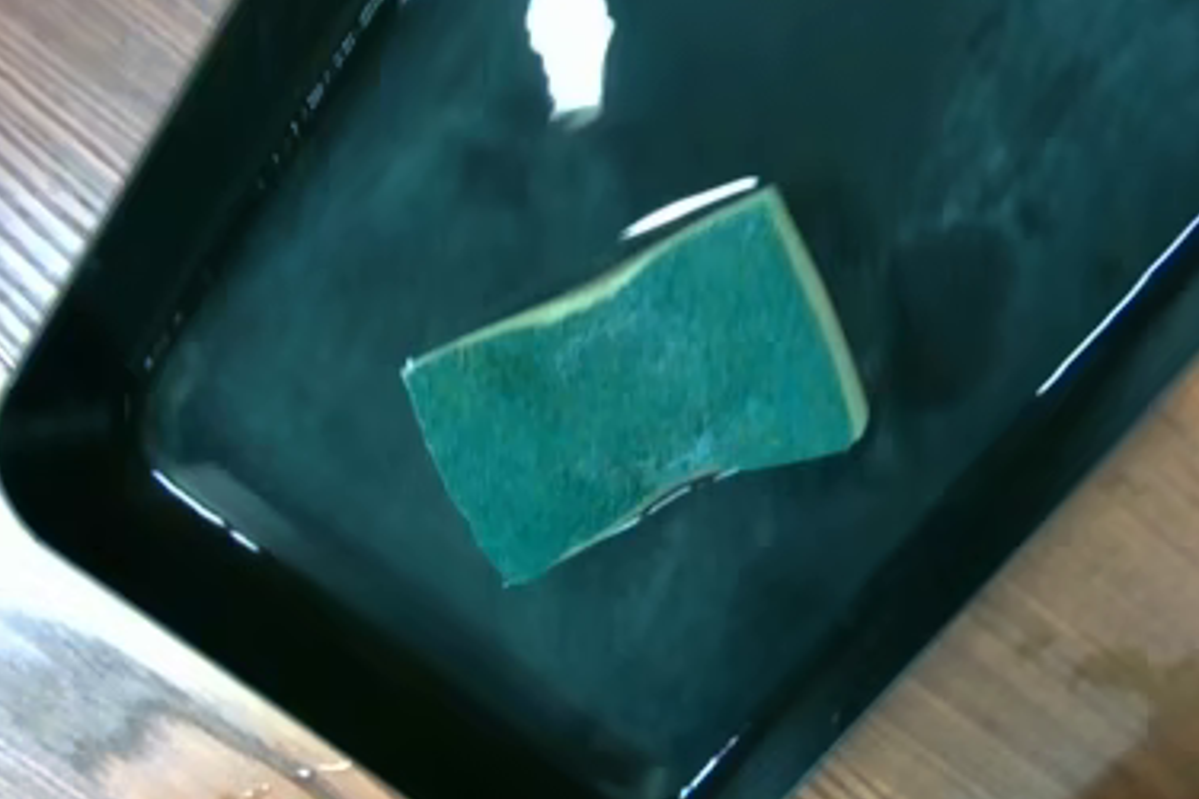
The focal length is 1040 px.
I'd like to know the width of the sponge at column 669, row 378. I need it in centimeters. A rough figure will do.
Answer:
5 centimeters
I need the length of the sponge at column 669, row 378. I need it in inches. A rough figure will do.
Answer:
4 inches
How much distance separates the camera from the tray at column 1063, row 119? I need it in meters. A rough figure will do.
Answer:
0.23 meters
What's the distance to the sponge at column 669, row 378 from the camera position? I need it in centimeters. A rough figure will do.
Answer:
22 centimeters
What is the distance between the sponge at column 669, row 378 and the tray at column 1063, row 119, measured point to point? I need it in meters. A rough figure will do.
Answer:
0.10 meters
